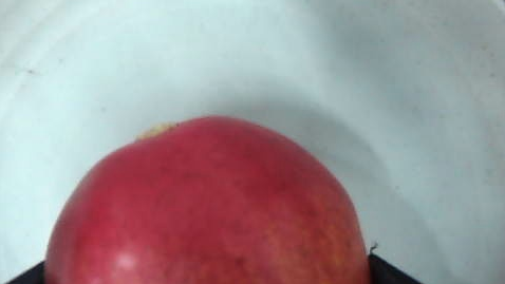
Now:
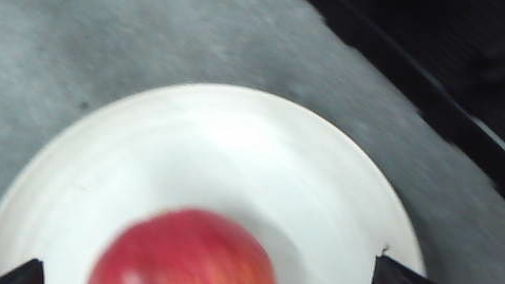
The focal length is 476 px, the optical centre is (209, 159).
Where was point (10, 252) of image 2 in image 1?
out of view
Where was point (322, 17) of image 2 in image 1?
out of view
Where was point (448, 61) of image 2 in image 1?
out of view
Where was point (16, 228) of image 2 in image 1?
out of view
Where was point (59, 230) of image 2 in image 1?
[5, 141]
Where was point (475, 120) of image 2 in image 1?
out of view
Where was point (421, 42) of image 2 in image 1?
out of view
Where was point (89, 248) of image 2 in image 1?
[55, 166]
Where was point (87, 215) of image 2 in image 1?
[45, 116]
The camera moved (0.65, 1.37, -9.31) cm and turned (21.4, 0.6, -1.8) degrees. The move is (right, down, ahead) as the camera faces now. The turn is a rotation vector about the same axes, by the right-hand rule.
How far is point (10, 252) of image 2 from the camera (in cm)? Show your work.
Match in image 1: out of view, so can't triangulate
Depth ≈ 23.1 cm
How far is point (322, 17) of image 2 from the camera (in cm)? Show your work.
Match in image 1: out of view, so can't triangulate
Depth ≈ 27.9 cm
